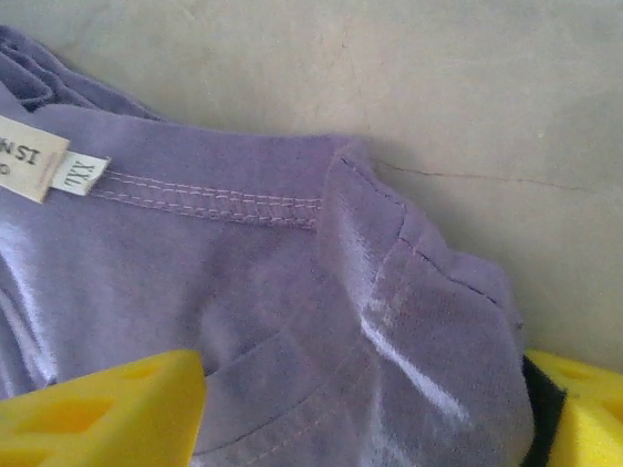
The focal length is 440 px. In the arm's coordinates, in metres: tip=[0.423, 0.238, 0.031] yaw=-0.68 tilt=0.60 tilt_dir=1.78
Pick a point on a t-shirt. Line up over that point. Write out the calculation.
T-shirt: at (332, 308)
Where the gripper would land: (355, 374)
Gap right in the image: about -0.003 m
Gap up in the image: about 0.015 m
Image right, in the arm's axes = (cos(yaw), sin(yaw)) = (cos(-0.68), sin(-0.68)) = (0.778, -0.629)
Image up, in the arm's axes = (-sin(yaw), cos(yaw)) = (0.629, 0.778)
Move = gap right * image right + gap up * image up = -0.003 * (0.778, -0.629) + 0.015 * (0.629, 0.778) = (0.007, 0.014) m
Target = tip + move = (0.423, 0.238) + (0.007, 0.014) = (0.430, 0.252) m
Distance to move = sqrt(0.007^2 + 0.014^2) = 0.016 m
Lined up before moving (within 0.02 m)? 0.016 < 0.02, so yes
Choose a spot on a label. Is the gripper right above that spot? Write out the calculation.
Label: at (28, 156)
Where the gripper would land: (355, 374)
Gap right in the image: about -0.091 m
Gap up in the image: about 0.049 m
Image right, in the arm's axes = (cos(yaw), sin(yaw)) = (cos(-0.68), sin(-0.68)) = (0.778, -0.629)
Image up, in the arm's axes = (-sin(yaw), cos(yaw)) = (0.629, 0.778)
Move = gap right * image right + gap up * image up = -0.091 * (0.778, -0.629) + 0.049 * (0.629, 0.778) = (-0.040, 0.095) m
Target = tip + move = (0.423, 0.238) + (-0.040, 0.095) = (0.383, 0.333) m
Distance to move = sqrt((-0.040)^2 + 0.095^2) = 0.103 m
Lined up (within 0.02 m)? 0.103 >= 0.02, so no
